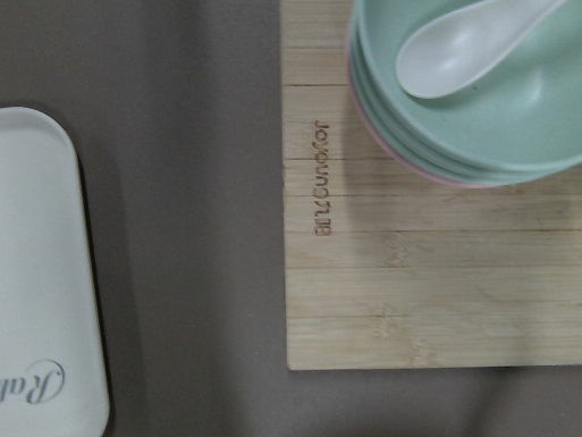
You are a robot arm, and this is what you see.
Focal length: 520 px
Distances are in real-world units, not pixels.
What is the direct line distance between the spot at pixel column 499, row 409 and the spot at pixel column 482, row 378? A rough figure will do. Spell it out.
two centimetres
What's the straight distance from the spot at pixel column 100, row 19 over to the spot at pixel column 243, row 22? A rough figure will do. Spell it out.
nine centimetres
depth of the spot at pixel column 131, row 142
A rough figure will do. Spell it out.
thirty-four centimetres
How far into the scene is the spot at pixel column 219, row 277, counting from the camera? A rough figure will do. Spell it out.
thirty-four centimetres
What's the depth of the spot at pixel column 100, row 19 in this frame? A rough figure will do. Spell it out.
thirty-three centimetres
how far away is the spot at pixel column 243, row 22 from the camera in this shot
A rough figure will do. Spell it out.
thirty-three centimetres
